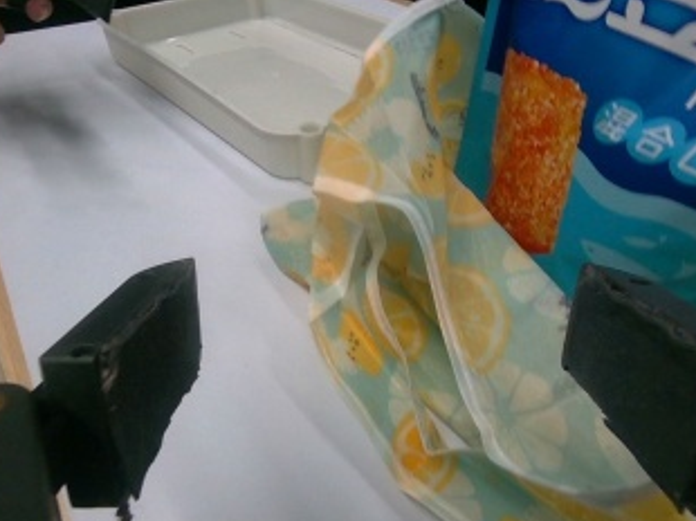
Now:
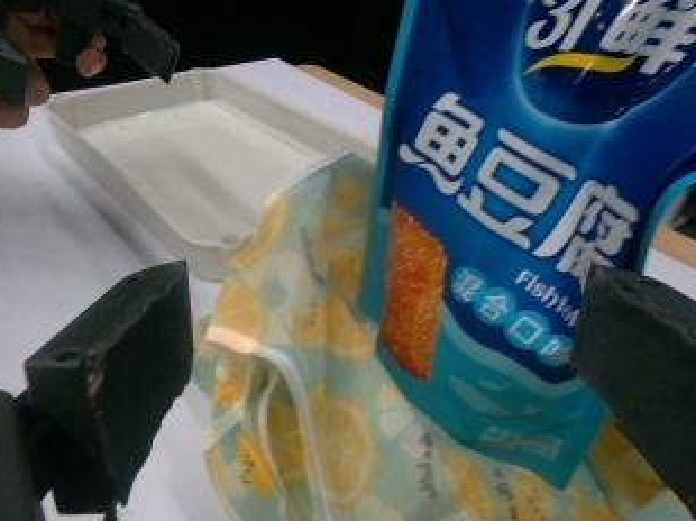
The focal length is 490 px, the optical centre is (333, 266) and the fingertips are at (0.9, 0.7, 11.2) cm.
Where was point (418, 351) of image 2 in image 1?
[540, 220]
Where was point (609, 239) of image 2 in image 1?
out of view
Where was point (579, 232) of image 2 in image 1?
out of view
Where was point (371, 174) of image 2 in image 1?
[477, 31]
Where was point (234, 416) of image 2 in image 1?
[336, 292]
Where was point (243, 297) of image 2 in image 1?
[349, 149]
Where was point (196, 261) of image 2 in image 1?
[272, 155]
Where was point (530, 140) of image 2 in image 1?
out of view
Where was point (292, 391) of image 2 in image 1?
[420, 239]
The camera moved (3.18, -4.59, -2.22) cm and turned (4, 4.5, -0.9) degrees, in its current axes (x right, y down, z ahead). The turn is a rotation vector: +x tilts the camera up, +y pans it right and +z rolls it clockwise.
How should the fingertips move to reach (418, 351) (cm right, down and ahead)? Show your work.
In image 1: (540, 220)
Lens distortion: small
Corrected for the turn = (540, 220) rotated by (-4, -4.5, 0.9) degrees = (496, 258)
Disparity in y = 258 - 351 = -93 px
Pixels from centre = 258 - 266 = -8 px
Depth = (focal length · move down - pixels from centre · move ahead) / disparity = (490 · (-4.59) - (-8) · (-2.22)) / (-93) = (-2249.1 - 17.76) / (-93) = -2266.86 / (-93) = 24.4 cm
Right of the camera = (x - centre x) · depth / focal length = (418 - 333) · 24.4 / 490 = 4.2 cm
Down from the camera = (y - centre y) · depth / focal length = (351 - 266) · 24.4 / 490 = 4.2 cm
Offset = (right, down, depth) - fingertips = (4.2, 4.2, 24.4) - (0.9, 0.7, 11.2) = (3.3, 3.5, 13.2) cm
Between the fingers? no
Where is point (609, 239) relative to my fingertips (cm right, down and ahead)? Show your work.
In image 1: out of view, so can't triangulate
Estimated depth ≈ 16.0 cm
Right of the camera = (x - centre x) · depth / focal length = (609 - 333) · 16.0 / 490 = 9.0 cm
Down from the camera = (y - centre y) · depth / focal length = (239 - 266) · 16.0 / 490 = -0.9 cm
Offset = (right, down, depth) - fingertips = (9.0, -0.9, 16.0) - (0.9, 0.7, 11.2) = (8.1, -1.6, 4.8) cm
Between the fingers? no
